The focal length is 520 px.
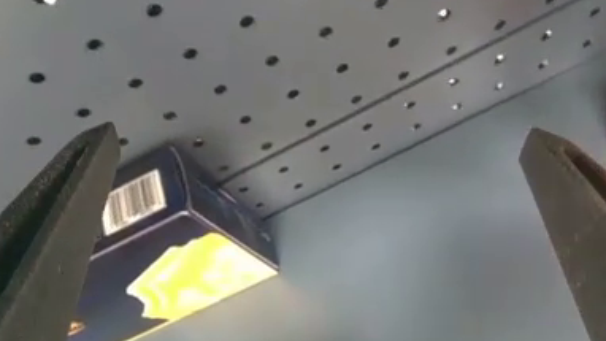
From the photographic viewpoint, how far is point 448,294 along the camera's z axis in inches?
9.84

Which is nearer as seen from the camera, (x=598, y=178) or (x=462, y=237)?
(x=598, y=178)

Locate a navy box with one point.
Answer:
(168, 238)

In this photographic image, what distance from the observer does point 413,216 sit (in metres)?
0.272

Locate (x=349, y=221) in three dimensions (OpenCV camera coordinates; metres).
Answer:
(0.025, 0.027, 0.279)

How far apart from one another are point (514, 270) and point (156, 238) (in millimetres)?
165

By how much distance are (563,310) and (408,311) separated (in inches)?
2.65

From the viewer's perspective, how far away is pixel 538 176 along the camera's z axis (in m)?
0.118

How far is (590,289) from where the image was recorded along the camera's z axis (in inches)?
3.88

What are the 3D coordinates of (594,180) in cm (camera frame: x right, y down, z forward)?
(5.7, 0.2, 10.4)

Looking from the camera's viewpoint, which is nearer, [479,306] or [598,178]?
[598,178]

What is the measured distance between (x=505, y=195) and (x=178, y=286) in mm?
169

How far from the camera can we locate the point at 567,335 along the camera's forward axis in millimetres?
229

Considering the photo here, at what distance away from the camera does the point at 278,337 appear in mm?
263

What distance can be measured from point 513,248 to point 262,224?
0.128 metres

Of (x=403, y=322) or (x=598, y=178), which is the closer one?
(x=598, y=178)

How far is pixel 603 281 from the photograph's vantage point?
0.309 feet

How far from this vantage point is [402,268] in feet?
0.858
